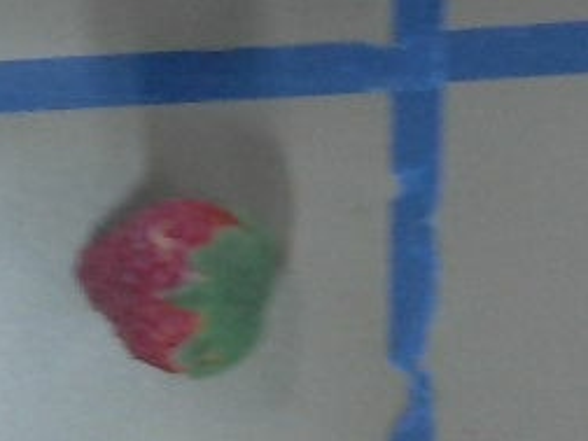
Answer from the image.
<question>How far should the jaws open to grab the strawberry at (x=178, y=276) (cm)?</question>
<answer>~3.0 cm</answer>
<question>How much distance separates the camera from the strawberry at (x=178, y=276) (cm)?</question>
<answer>~18.3 cm</answer>
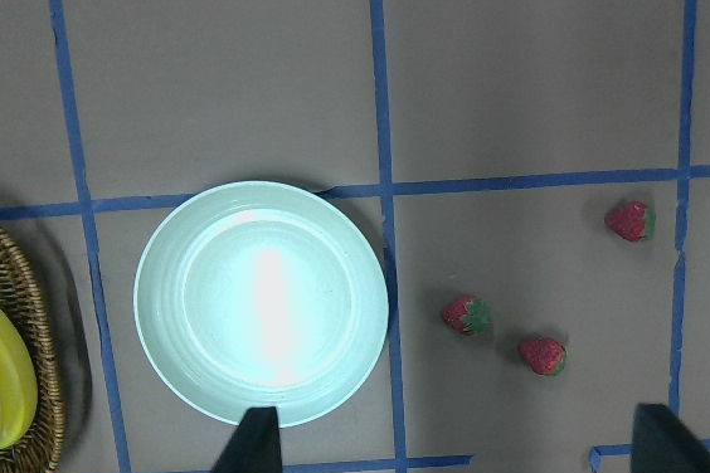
<question>How much distance separates the camera from the plate at (x=261, y=302) (cm)?</question>
<answer>~47.6 cm</answer>
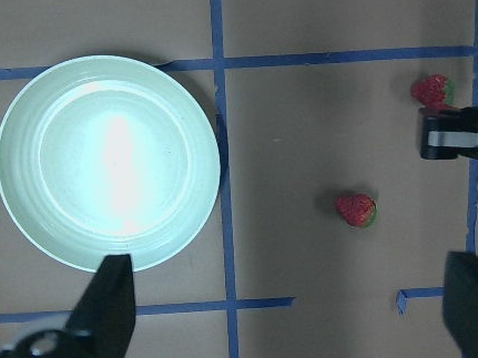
<question>How much distance separates the camera from the strawberry at (x=358, y=207) (cm)?</question>
<answer>~47.5 cm</answer>
